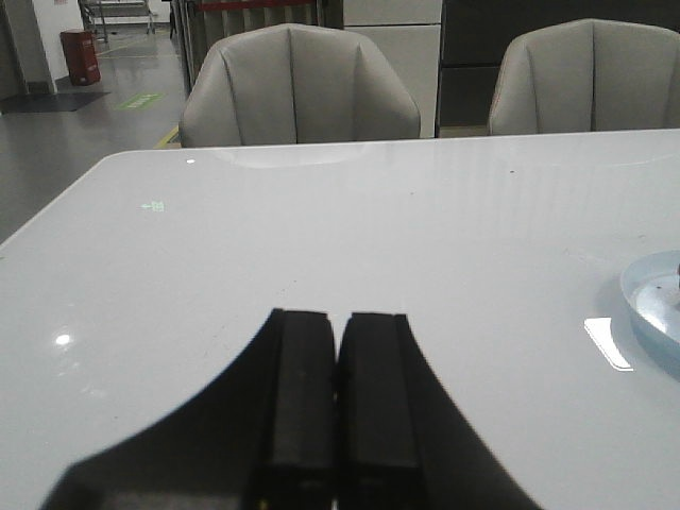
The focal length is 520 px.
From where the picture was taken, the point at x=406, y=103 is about 1066 millimetres away.
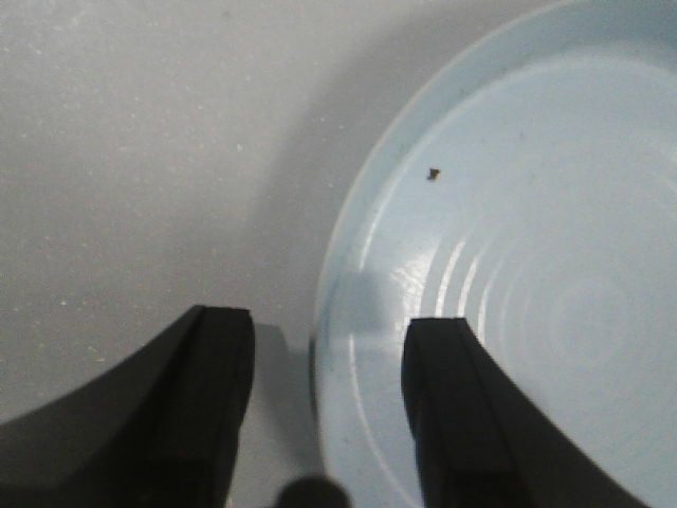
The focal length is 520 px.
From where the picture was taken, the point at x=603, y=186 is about 159 millimetres away.
